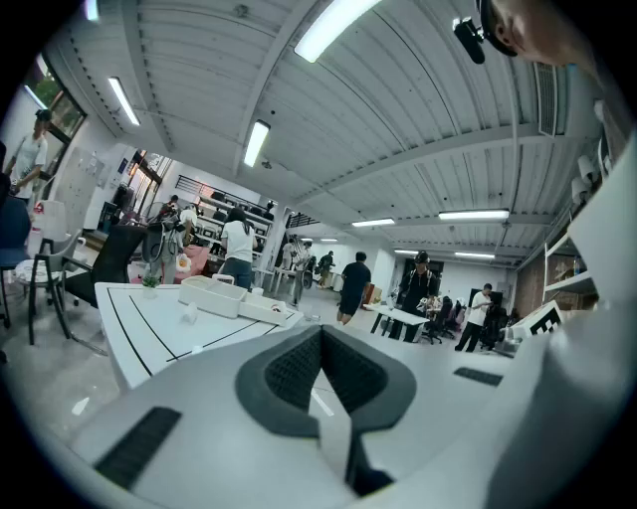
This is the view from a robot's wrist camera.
Tell me the distance between the camera and point 445,268.
Roughly 4.71 m from the viewpoint.
In this picture, how far from the camera is point 346,248?
Depth: 5.60 m.
Depth estimate for point 376,325, please.
1.77 m from the camera.
